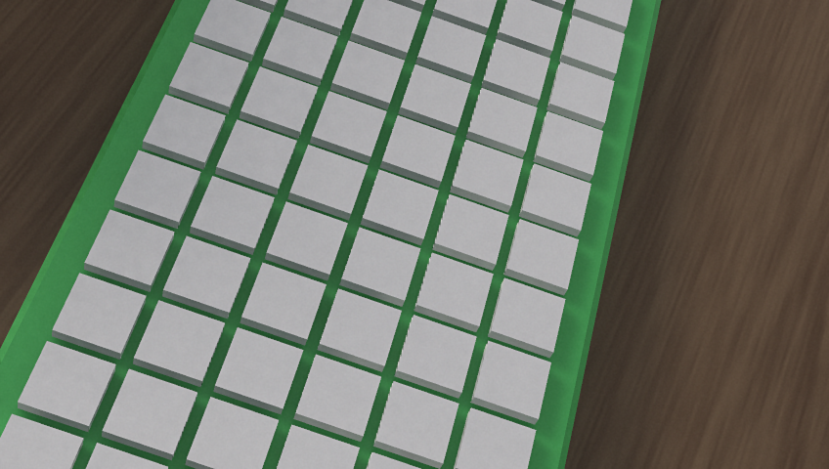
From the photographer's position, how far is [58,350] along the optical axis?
1.031 feet

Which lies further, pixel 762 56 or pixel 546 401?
pixel 762 56

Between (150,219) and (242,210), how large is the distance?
22mm

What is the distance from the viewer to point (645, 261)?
0.388m

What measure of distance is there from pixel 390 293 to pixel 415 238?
0.73 inches

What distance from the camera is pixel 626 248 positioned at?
0.388m

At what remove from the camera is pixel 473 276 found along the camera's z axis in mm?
351

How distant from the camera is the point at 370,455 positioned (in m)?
0.321

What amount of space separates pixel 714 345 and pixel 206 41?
156 mm

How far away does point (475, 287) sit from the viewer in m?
0.349

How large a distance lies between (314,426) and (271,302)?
32 mm

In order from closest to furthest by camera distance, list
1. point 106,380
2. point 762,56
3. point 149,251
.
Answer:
point 106,380 < point 149,251 < point 762,56

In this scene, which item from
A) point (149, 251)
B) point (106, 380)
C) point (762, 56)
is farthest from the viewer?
point (762, 56)

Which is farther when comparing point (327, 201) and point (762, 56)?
point (762, 56)

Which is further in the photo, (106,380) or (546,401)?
(546,401)

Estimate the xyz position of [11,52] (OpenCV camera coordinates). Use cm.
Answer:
(-10.6, -4.8, 37.7)

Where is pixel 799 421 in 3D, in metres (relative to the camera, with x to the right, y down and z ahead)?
(0.100, 0.049, 0.370)

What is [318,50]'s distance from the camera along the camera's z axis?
379 mm

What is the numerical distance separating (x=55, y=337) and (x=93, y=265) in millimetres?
19

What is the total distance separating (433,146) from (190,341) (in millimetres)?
87

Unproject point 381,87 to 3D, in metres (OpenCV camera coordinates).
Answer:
(-0.009, -0.039, 0.377)

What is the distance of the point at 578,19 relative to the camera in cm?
40.8

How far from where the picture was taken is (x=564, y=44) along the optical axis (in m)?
0.403
